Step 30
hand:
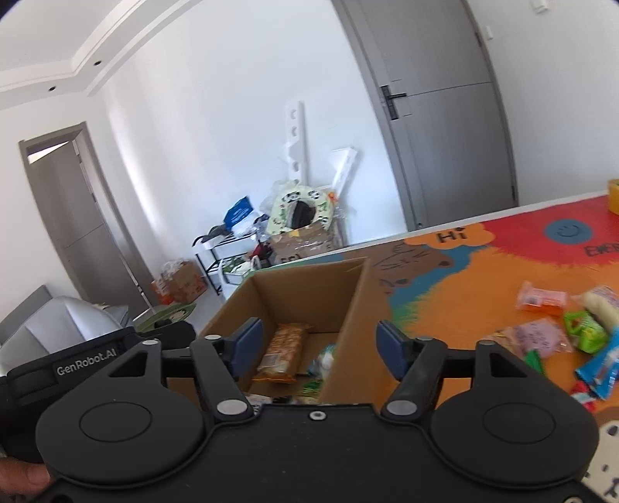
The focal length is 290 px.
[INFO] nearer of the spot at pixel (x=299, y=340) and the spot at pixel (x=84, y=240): The spot at pixel (x=299, y=340).
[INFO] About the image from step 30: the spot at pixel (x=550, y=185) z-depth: 1.15 metres.
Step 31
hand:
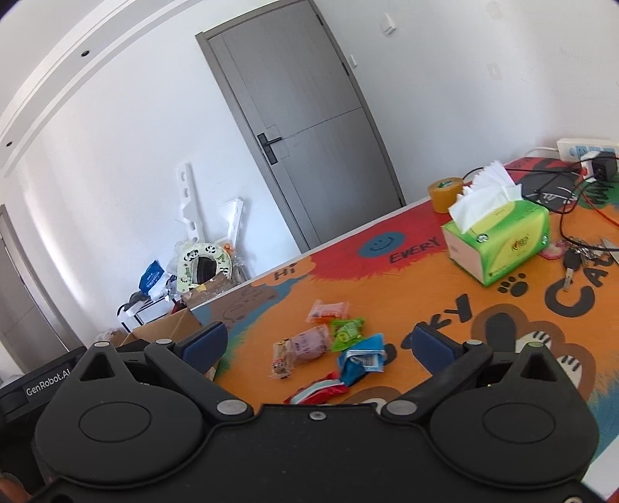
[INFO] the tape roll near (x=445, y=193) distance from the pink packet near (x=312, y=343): 0.39 metres.
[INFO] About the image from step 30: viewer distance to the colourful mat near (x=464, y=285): 0.35 metres.
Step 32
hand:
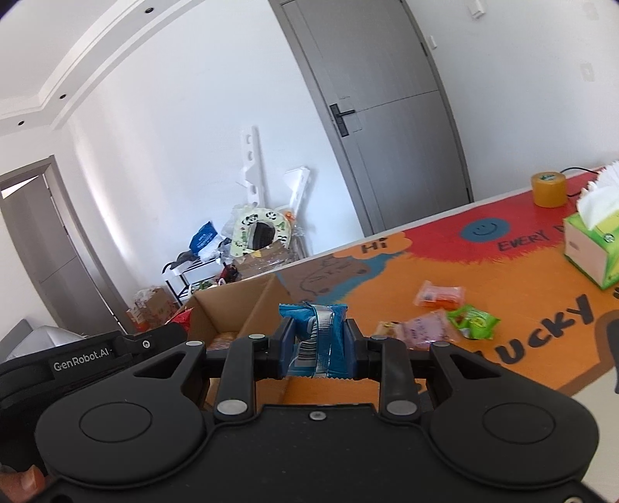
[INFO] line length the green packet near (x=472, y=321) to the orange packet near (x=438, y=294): 0.07 metres.
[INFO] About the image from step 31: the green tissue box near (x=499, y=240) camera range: 0.29 metres.
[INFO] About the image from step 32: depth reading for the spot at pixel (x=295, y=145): 1.86 metres.
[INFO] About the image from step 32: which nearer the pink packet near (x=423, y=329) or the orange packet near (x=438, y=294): The pink packet.
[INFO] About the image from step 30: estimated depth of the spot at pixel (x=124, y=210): 2.29 metres.
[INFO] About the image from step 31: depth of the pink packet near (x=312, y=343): 0.35 metres.
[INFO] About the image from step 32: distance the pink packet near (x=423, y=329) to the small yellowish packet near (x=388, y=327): 0.05 metres.
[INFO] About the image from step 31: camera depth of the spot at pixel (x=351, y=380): 0.29 metres.
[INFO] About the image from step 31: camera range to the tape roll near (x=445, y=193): 0.53 metres.
